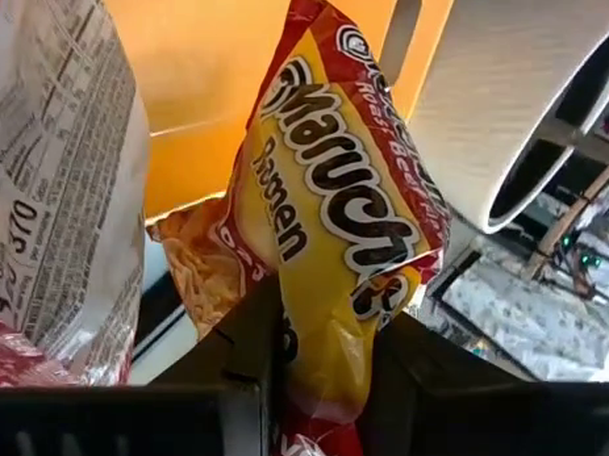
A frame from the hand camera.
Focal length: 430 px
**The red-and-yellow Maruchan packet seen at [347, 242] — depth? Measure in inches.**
The depth is 3.3 inches.

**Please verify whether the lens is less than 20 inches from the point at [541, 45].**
yes

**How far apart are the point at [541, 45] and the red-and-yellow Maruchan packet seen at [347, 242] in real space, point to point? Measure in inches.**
Just about 6.5 inches.

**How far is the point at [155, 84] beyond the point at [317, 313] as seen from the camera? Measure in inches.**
Just about 4.6 inches.

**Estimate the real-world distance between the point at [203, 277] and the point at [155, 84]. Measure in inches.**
I get 4.6 inches.

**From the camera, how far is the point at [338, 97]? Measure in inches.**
Roughly 4.2 inches from the viewpoint.

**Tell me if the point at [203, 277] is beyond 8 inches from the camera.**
no

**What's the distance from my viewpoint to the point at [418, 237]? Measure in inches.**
About 3.3 inches.

